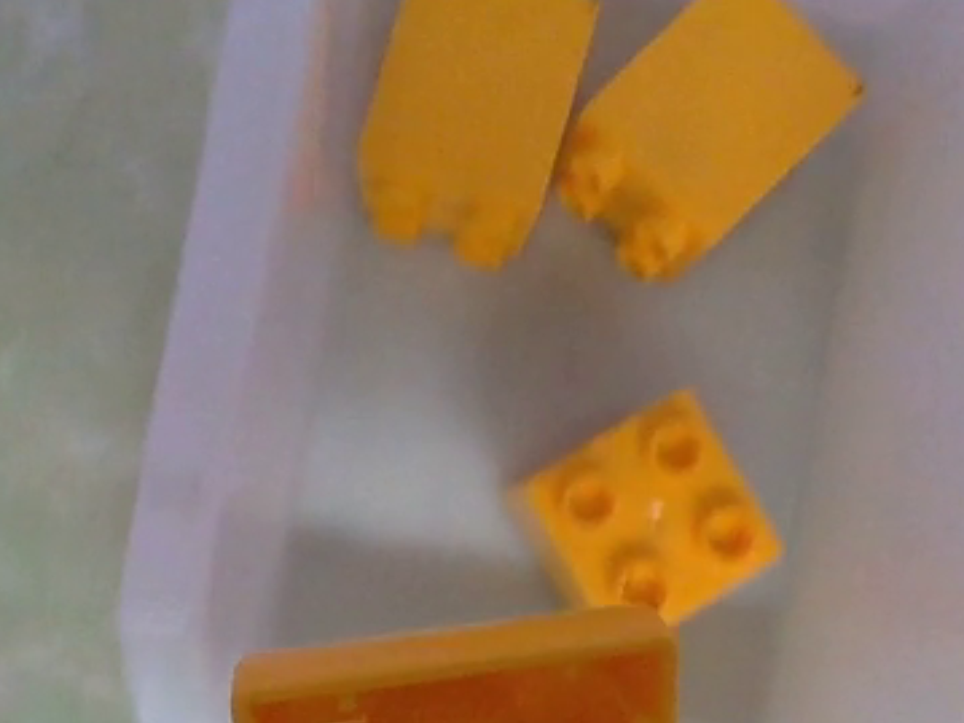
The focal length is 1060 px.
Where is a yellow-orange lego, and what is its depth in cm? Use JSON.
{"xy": [492, 36], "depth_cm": 17.4}
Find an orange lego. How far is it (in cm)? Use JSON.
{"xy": [645, 517], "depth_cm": 16.7}
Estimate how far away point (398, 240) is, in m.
0.20
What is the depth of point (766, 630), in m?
0.21
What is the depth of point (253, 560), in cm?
16.3
